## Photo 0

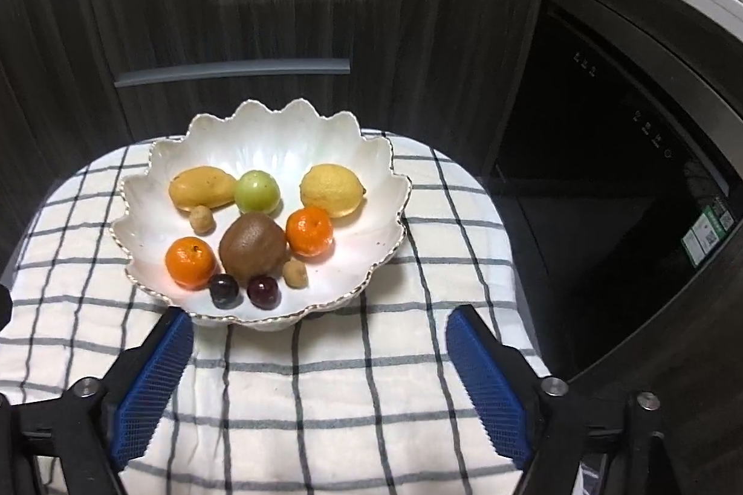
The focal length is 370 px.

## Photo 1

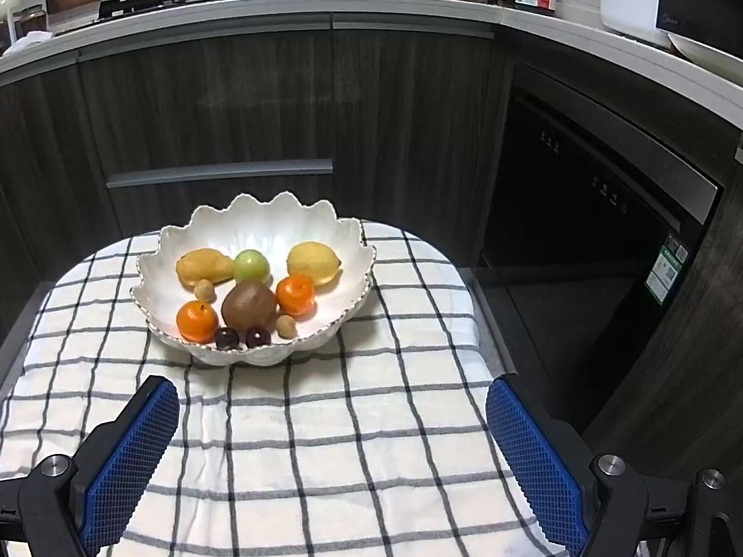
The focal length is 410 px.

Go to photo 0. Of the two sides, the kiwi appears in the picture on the left.
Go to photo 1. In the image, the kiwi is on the left.
